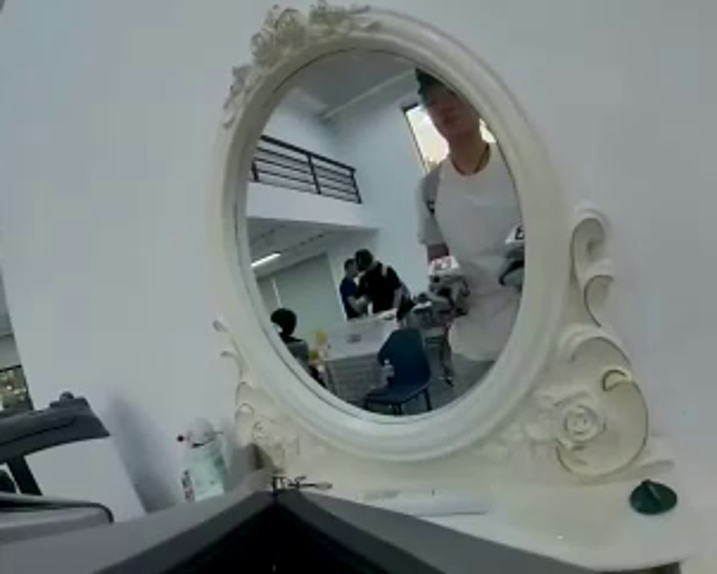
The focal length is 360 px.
* **range pixel 528,100 to pixel 578,271 (centimetres):** 19.9
* **estimated 3D distance, pixel 55,354 to pixel 79,131 (centimetres):** 93.3
* **which farther pixel 578,271 or pixel 1,48:** pixel 1,48
* **pixel 528,100 depth from viewpoint (centimetres):** 39.3
